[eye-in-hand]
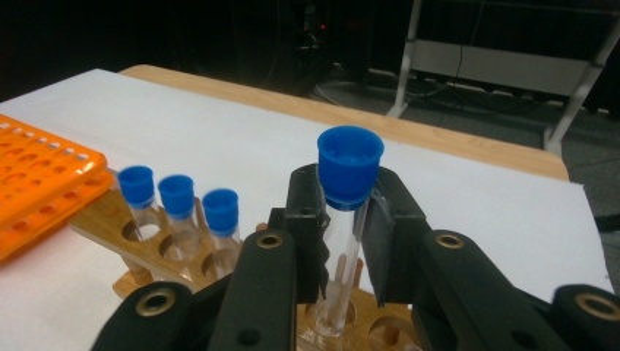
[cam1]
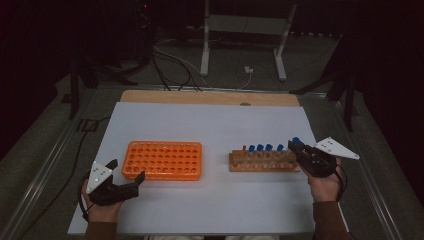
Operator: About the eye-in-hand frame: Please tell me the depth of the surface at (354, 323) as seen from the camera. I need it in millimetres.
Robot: 139 mm
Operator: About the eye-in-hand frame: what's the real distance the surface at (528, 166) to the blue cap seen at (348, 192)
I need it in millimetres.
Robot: 421 mm
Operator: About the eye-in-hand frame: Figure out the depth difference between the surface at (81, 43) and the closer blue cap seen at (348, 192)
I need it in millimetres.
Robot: 1116 mm
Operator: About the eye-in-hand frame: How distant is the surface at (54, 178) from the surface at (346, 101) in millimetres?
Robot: 1718 mm
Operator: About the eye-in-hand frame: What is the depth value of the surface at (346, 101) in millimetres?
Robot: 1875 mm
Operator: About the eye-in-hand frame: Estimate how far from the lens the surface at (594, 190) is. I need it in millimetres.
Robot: 1273 mm
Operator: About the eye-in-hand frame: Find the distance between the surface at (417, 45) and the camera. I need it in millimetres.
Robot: 1565 mm
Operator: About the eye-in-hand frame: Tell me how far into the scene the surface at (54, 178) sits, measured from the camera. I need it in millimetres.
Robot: 278 mm
